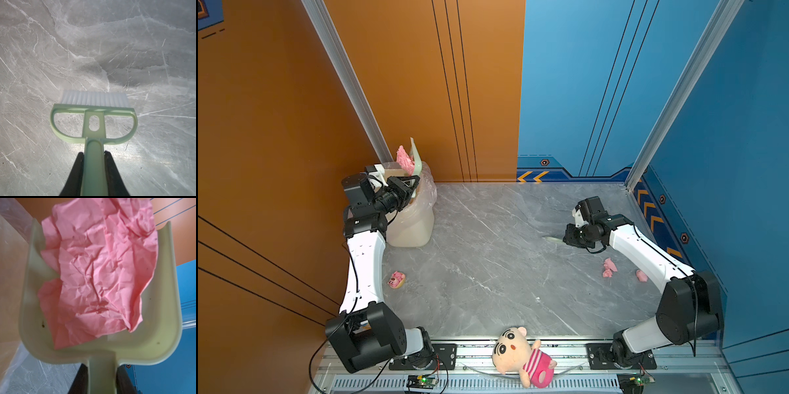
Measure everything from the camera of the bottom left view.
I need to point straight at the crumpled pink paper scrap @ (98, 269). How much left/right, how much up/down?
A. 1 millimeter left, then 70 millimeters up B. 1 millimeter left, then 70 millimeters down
A
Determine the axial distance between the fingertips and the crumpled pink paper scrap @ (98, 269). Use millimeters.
14 millimeters
